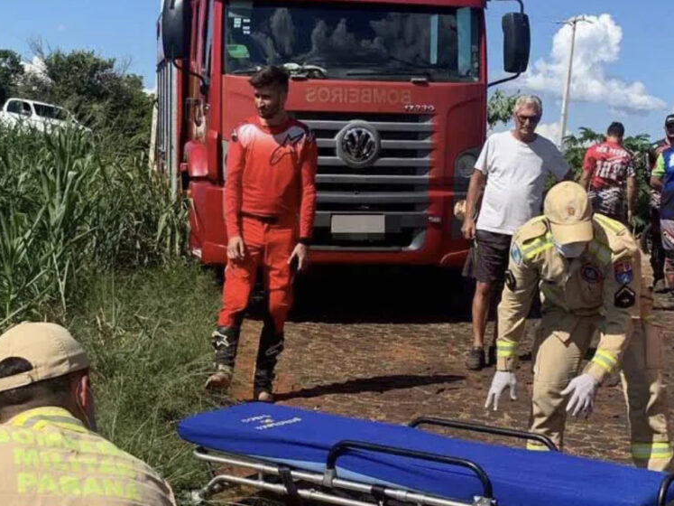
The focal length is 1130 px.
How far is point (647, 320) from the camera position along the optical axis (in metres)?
5.01

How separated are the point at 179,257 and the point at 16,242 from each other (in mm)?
3510

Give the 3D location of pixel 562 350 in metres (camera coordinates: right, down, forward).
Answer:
(1.00, 0.43, 5.01)

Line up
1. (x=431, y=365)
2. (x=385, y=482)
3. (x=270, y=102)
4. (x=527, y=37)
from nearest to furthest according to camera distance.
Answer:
(x=385, y=482), (x=270, y=102), (x=431, y=365), (x=527, y=37)

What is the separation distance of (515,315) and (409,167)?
4.68 metres

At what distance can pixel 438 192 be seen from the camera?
962 cm

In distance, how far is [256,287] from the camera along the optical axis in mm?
8129

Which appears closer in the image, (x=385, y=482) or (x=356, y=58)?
(x=385, y=482)

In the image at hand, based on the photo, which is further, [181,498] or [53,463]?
[181,498]

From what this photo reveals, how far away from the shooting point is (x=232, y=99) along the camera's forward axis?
9232mm

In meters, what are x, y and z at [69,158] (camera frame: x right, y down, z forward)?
(-2.12, -0.75, 9.00)

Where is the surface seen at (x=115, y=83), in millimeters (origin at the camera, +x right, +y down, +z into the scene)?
(-2797, -2132, 14275)

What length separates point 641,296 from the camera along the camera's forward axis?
16.0 ft

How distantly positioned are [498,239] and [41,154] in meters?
3.83

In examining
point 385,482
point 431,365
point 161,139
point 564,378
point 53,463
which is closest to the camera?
point 53,463

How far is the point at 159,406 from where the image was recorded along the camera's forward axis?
579 cm

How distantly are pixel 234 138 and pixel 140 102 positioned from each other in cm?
800

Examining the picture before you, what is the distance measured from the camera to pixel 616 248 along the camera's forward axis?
472cm

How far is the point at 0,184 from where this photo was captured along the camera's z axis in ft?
27.0

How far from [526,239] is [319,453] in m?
1.31

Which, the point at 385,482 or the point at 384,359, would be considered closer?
the point at 385,482

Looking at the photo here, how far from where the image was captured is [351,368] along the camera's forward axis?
8125 millimetres

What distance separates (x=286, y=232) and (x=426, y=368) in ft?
6.36
